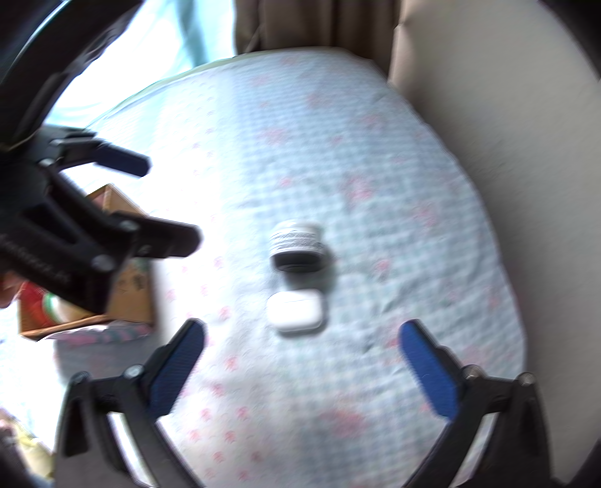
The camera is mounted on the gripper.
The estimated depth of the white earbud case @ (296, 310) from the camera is 23.5cm.
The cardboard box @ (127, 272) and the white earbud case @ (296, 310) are 20.4cm apart.
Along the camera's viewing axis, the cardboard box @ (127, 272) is 21.3cm out.
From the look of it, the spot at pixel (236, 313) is 25.1cm from the camera.
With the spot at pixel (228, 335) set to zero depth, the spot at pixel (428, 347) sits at -16.1cm.
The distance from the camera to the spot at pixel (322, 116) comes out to 33.6cm.
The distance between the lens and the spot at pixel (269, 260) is 26.7cm.
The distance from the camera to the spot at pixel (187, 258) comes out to 27.2cm.
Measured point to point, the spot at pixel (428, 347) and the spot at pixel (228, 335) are 21.7cm apart.
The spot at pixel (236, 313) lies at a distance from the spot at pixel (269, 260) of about 7.3cm.
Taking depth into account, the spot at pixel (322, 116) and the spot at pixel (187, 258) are 30.7cm apart.
